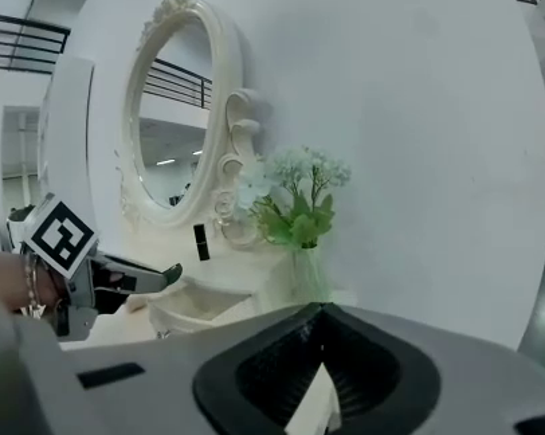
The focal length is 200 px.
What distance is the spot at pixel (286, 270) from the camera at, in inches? 15.1 inches from the camera.
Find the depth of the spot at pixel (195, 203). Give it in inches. It's 18.9 inches away.
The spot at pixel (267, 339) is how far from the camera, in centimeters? Close to 7.5 centimeters.
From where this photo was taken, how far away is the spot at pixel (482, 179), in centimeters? Roughly 22.7 centimeters from the viewpoint.
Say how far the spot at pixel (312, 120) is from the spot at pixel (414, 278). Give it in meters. Around 0.377 meters.
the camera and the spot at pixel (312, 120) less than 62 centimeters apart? Yes
